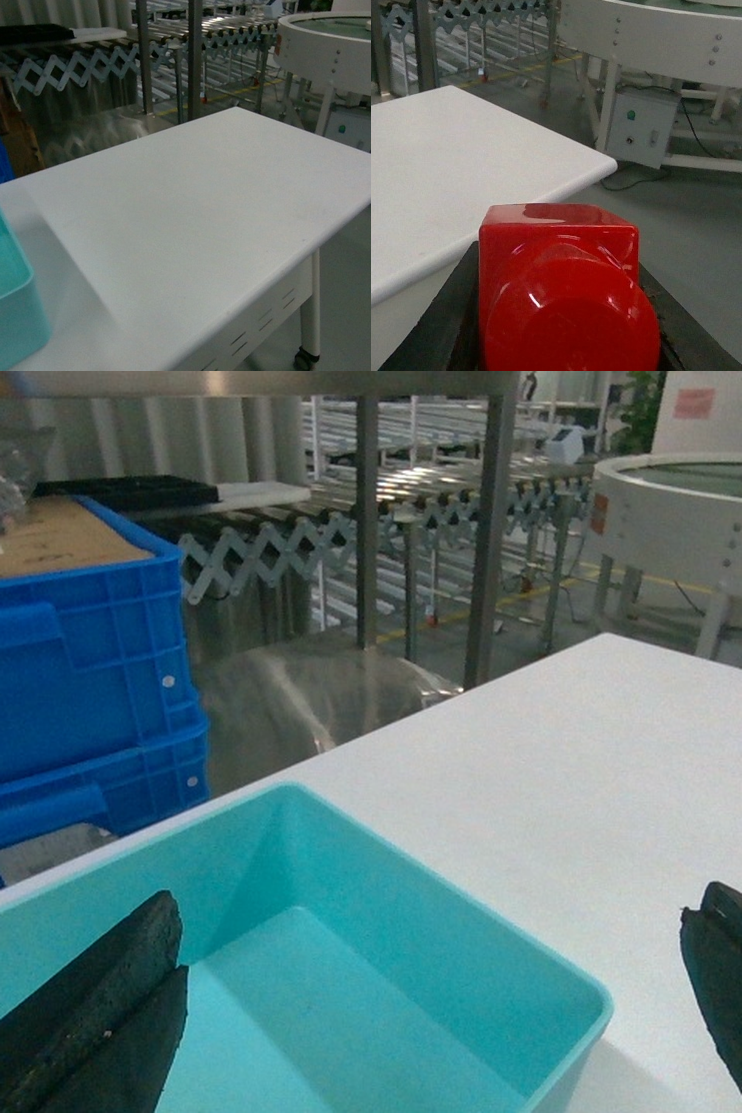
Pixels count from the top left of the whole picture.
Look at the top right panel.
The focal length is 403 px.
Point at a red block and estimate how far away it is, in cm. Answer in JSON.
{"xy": [557, 268], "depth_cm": 6.5}
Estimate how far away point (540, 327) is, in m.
0.061
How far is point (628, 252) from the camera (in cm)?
7.6
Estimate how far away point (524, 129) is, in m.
0.770
